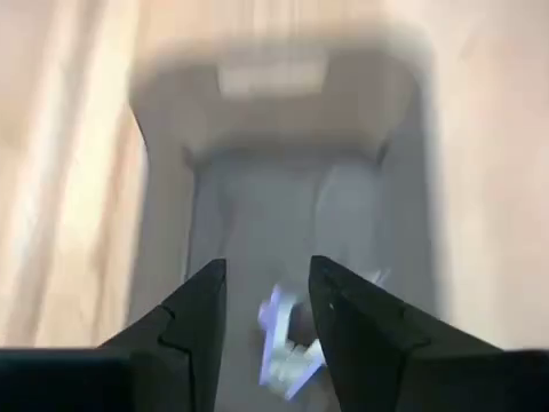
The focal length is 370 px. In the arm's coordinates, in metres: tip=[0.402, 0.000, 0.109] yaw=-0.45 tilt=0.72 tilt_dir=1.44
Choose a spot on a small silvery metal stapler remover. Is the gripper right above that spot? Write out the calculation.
Small silvery metal stapler remover: pixel (284, 343)
Spot straight below the gripper: (301, 300)
Gap right in the picture ≈ -0.010 m
Gap up in the picture ≈ -0.024 m
Picture right, in the arm's axes = (cos(yaw), sin(yaw)) = (cos(-0.45), sin(-0.45)) = (0.900, -0.435)
Picture up, in the arm's axes = (-sin(yaw), cos(yaw)) = (0.435, 0.900)
Move = gap right · picture right + gap up · picture up = -0.010 · (0.900, -0.435) + (-0.024) · (0.435, 0.900) = (-0.019, -0.017) m
Goal = tip + move = (0.402, 0.000) + (-0.019, -0.017) = (0.383, -0.017) m
Distance to move = √((-0.019)² + (-0.017)²) = 0.025 m
Lined up (within 0.02 m)? 0.025 ≥ 0.02, so no
